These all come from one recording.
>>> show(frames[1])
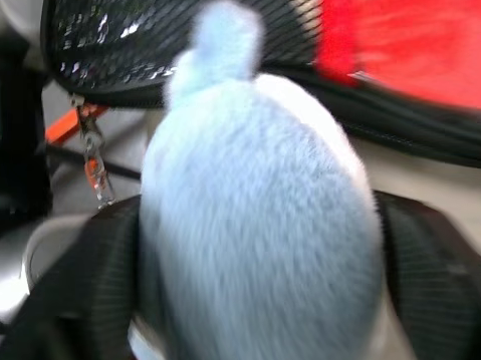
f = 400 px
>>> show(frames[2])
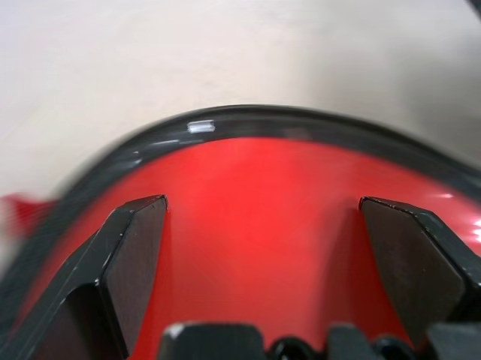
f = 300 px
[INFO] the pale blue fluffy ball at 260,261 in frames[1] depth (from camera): 7.6 centimeters
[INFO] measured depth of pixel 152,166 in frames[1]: 8.7 centimeters
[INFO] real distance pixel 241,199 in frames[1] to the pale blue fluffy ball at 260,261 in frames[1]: 1.2 centimeters
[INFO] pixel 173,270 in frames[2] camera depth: 9.5 centimeters
